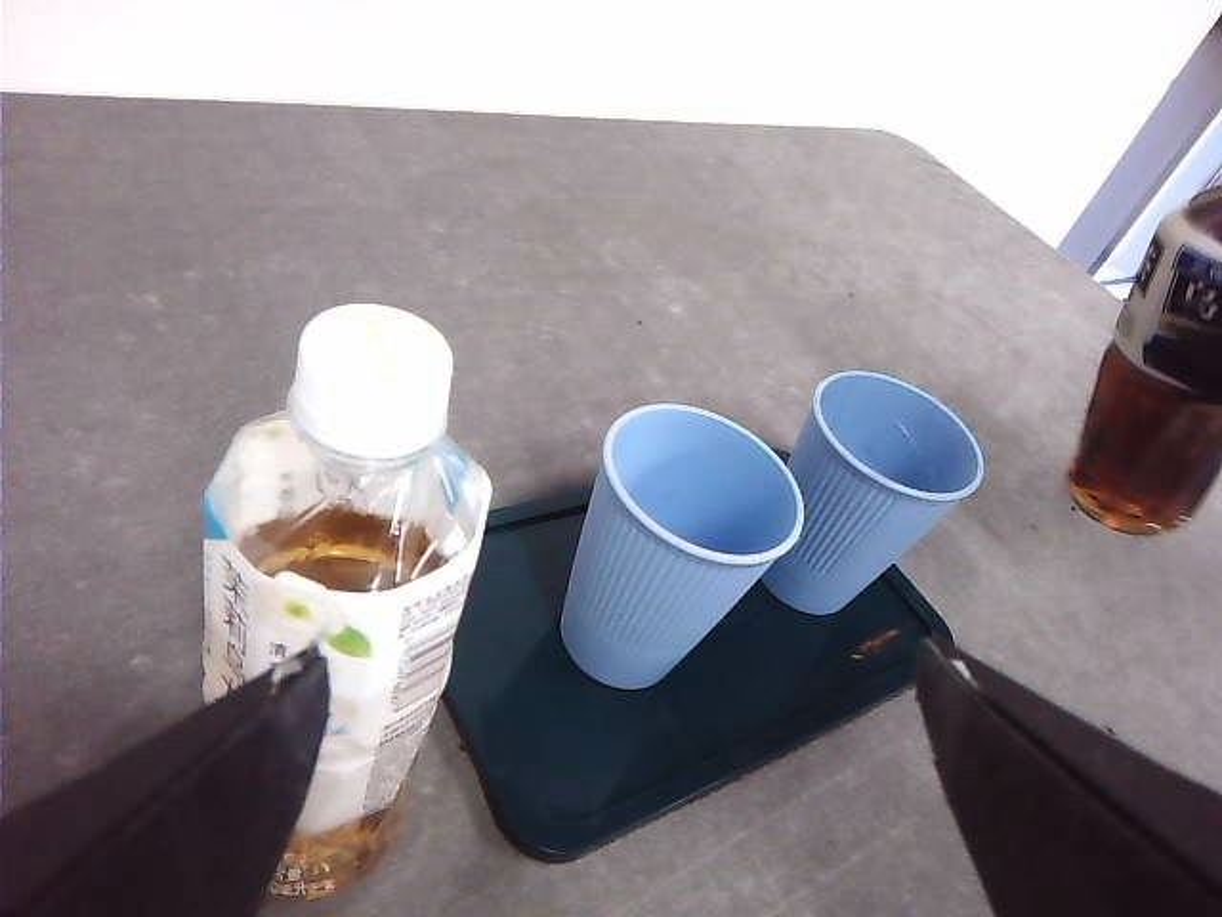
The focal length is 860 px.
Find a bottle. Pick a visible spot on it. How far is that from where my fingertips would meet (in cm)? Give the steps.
Where the fingertips would meet: at (632, 667), depth: about 12.3 cm
Bottle: at (346, 511), depth: about 18.8 cm
Forward = object depth - fingertip depth = 18.8 - 12.3 = 6.5 cm
Right of the fingertips: about -6.1 cm
Down from the fingertips: about -1.9 cm
Total distance = sqrt(forward^2 + right^2 + down^2) = sqrt(6.5^2 + (-6.1)^2 + (-1.9)^2) = 9.1 cm
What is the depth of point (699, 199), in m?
0.778
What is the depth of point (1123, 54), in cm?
123.1
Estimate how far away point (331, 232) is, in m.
0.574
